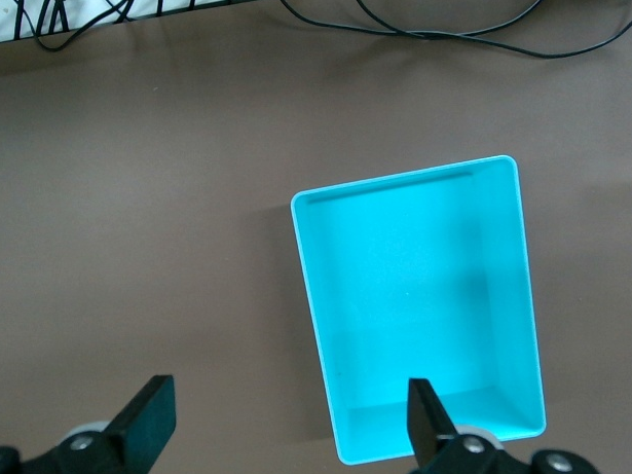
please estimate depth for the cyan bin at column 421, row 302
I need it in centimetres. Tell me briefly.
The depth is 52.9 cm.
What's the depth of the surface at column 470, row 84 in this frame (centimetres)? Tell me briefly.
Around 50.0 cm.
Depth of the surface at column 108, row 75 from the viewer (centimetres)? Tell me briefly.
Looks like 51.4 cm.
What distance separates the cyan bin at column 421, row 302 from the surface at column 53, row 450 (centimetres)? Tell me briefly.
Approximately 47.6 cm.
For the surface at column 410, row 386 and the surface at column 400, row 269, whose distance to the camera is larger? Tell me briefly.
The surface at column 400, row 269 is further.
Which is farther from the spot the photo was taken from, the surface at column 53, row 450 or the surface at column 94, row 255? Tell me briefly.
I'd go with the surface at column 94, row 255.
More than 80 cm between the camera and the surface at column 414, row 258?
No.
